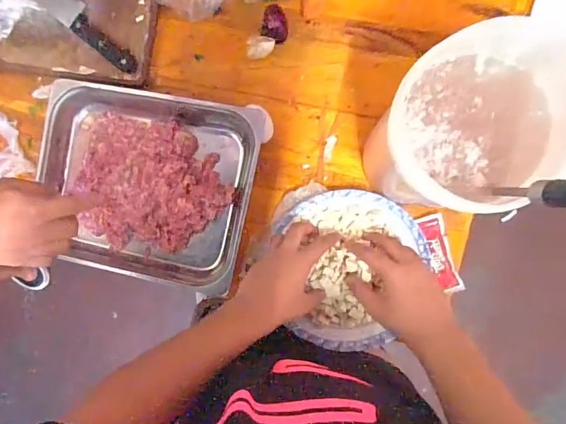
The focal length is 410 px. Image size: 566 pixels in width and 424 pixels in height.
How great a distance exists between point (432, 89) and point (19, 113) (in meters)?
0.582

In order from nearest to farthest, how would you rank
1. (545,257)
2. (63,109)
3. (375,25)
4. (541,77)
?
1. (541,77)
2. (63,109)
3. (375,25)
4. (545,257)

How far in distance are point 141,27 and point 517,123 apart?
1.633ft

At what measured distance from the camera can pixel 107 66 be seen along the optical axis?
594 mm

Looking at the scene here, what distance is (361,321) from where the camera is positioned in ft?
1.905

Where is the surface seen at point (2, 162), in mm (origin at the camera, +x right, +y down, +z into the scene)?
(-450, -80, 593)

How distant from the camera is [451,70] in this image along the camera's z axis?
1.509 ft

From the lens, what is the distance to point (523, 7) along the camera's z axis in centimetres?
63.6

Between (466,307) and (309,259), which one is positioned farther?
(466,307)

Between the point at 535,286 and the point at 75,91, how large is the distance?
1451 millimetres

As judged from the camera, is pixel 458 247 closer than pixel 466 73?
No

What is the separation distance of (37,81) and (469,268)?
4.732 ft

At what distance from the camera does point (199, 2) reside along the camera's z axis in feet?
1.979

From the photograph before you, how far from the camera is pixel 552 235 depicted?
139.6 centimetres

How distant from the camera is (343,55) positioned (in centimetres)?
62.4

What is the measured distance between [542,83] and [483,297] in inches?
48.29

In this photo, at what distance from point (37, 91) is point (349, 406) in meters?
0.622

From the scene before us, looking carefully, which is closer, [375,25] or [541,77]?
[541,77]

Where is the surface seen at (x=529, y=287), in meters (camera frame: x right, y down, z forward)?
(0.762, 0.255, 1.440)

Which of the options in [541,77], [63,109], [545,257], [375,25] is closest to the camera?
[541,77]

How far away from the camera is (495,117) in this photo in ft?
1.518

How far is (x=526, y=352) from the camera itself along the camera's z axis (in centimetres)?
144.9

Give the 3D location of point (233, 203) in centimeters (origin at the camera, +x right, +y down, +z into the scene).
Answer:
(-7.9, -1.0, 59.5)
